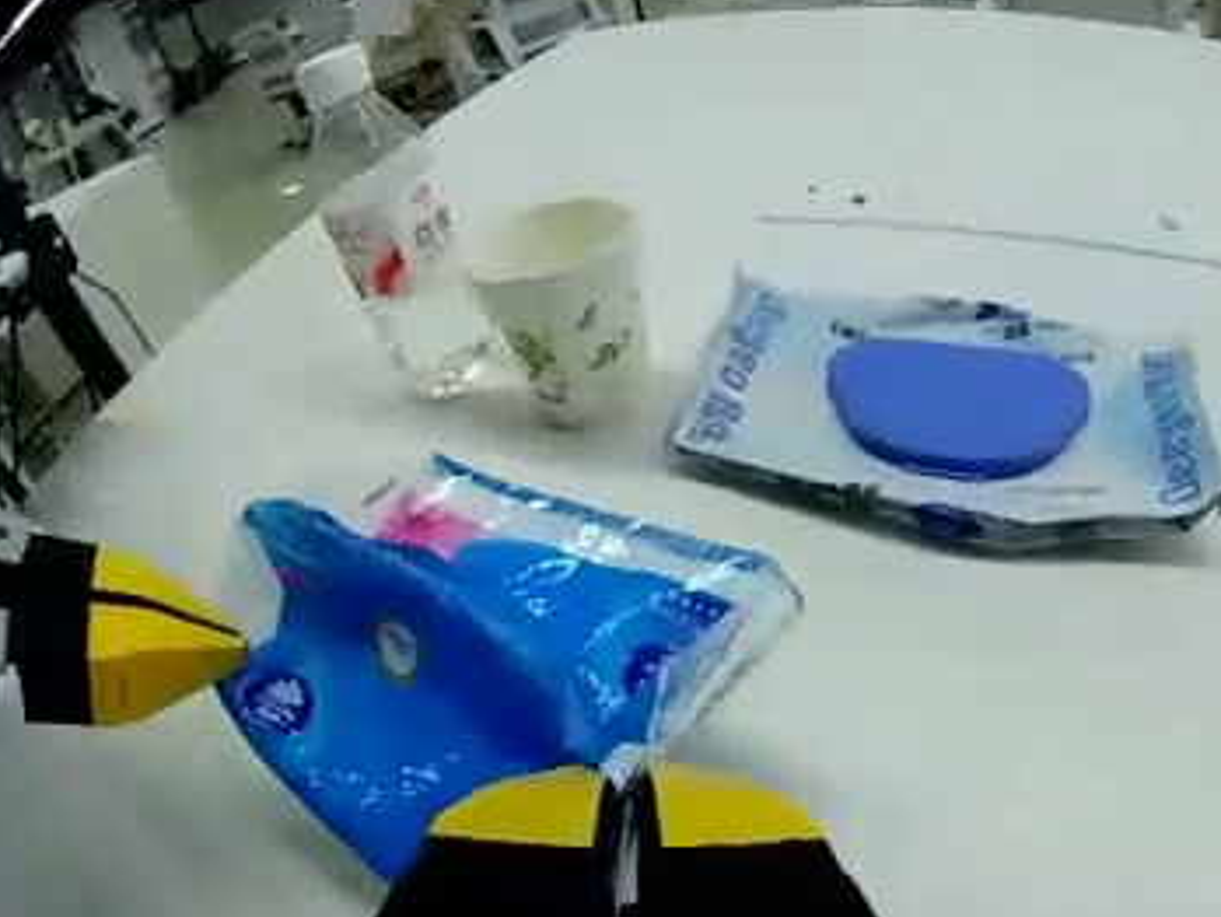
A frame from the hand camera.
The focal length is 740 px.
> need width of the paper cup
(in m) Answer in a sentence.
My estimate is 0.060 meters.
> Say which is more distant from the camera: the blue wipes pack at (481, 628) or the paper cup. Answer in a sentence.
The paper cup is further away.
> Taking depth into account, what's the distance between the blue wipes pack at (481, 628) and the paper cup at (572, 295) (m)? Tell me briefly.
Looks like 0.157 meters.
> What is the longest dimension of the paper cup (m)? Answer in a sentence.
It's 0.097 meters long.
